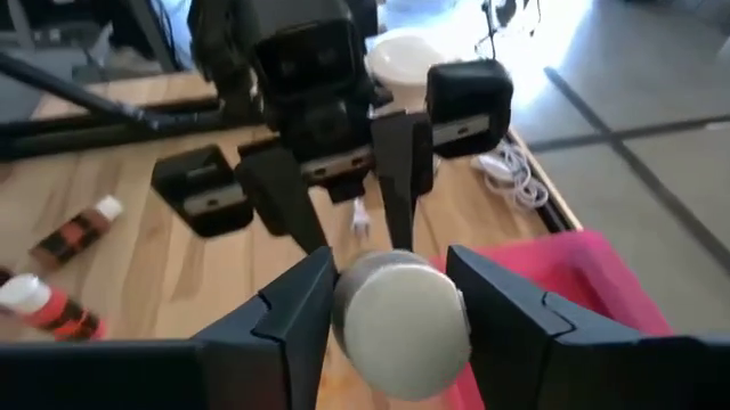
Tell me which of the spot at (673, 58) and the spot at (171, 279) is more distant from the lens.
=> It would be the spot at (673, 58).
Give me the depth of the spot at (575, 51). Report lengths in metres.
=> The camera is 2.327 metres from the spot at (575, 51).
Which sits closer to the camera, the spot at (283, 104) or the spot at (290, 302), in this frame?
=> The spot at (290, 302) is nearer.
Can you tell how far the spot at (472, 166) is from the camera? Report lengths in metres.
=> Close to 0.504 metres.
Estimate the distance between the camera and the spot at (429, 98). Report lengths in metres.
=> 0.198 metres.
